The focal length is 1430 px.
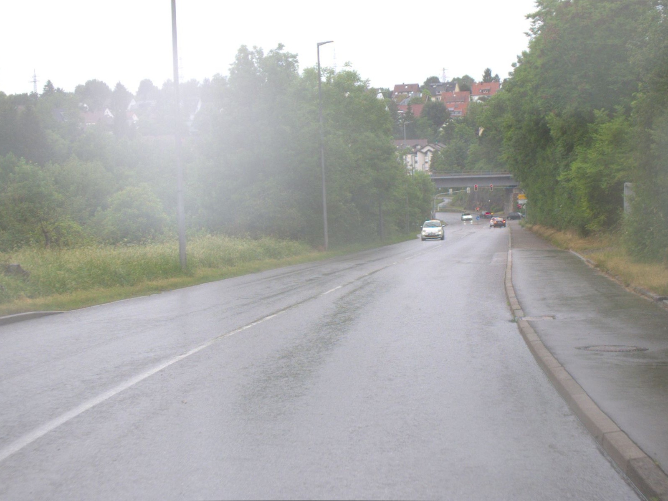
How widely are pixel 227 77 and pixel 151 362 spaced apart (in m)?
55.0

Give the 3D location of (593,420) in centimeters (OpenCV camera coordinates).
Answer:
(189, 123, 1050)

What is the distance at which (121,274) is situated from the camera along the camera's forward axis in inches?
1251

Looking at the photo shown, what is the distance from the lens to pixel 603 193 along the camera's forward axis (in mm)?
55351

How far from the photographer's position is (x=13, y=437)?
391 inches

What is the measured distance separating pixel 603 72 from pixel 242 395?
4787 centimetres

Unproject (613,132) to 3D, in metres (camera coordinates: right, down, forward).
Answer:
(11.22, -4.69, 57.70)

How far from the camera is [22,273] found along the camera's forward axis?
26780mm

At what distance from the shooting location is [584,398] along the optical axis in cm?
1151

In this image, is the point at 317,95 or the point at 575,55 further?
the point at 317,95

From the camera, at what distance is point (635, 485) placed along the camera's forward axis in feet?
27.2

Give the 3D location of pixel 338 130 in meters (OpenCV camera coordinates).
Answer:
(0.24, -5.87, 70.18)

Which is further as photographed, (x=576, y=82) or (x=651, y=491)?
(x=576, y=82)

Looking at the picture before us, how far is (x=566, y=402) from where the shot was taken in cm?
1188

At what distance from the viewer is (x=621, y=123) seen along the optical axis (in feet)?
176

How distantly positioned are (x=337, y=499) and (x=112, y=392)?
5217 mm

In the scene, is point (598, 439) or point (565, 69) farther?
point (565, 69)

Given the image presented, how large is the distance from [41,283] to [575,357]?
585 inches

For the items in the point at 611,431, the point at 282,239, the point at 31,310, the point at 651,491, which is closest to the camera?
the point at 651,491

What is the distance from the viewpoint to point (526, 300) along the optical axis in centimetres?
2424

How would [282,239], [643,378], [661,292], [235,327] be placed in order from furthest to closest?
[282,239] > [661,292] > [235,327] > [643,378]

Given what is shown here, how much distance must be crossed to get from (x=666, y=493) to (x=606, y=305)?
15284mm

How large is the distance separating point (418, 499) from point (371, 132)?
232 ft
